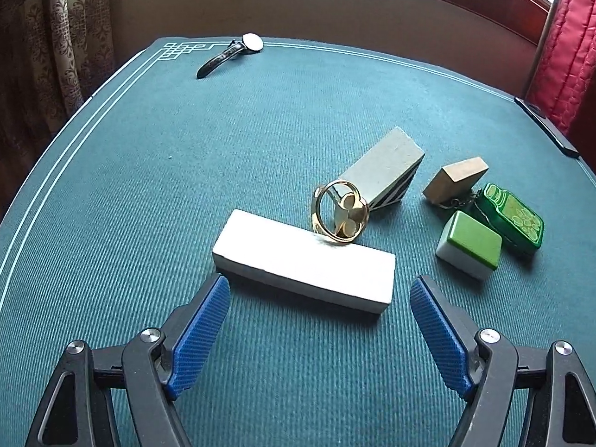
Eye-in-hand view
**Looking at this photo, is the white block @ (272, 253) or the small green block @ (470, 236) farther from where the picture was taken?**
the small green block

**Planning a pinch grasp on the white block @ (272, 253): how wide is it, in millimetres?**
31 mm

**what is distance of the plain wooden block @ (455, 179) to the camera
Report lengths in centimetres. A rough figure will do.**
17 cm

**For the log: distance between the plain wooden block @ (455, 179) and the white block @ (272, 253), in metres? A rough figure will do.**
0.12 m

